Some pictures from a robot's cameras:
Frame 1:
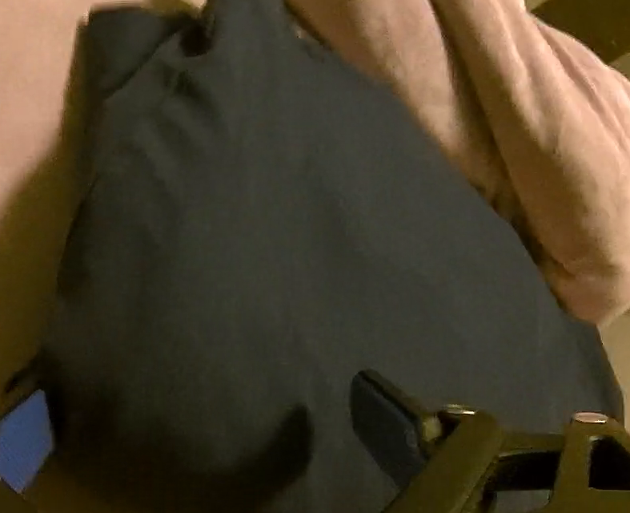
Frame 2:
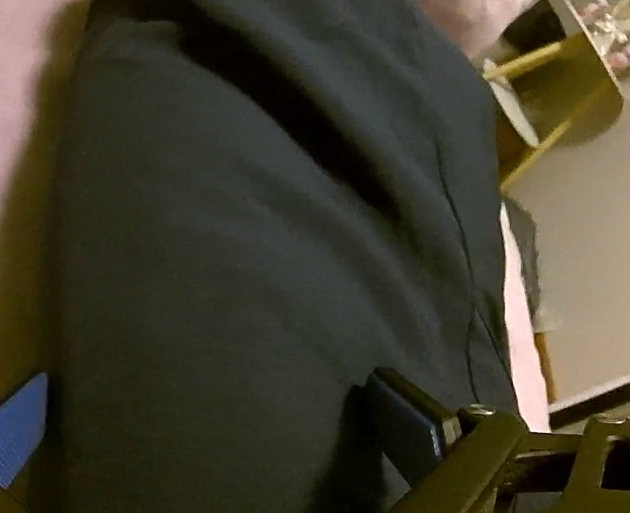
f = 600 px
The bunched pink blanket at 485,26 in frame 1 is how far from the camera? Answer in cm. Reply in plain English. Approximately 54.3 cm.
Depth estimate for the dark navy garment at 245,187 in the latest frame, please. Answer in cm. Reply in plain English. Roughly 16.9 cm.
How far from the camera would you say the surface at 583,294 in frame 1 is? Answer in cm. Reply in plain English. The camera is 72.8 cm from the surface at 583,294 in frame 1.
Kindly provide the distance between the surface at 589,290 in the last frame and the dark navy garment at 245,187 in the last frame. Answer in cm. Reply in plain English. They're about 205.3 cm apart.
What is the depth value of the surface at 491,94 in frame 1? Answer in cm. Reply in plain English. Around 57.9 cm.
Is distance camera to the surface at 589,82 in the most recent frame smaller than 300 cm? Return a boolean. true
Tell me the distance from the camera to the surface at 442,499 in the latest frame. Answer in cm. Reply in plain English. Maybe 7.7 cm.
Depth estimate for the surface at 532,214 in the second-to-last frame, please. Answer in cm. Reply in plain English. Its depth is about 67.2 cm.
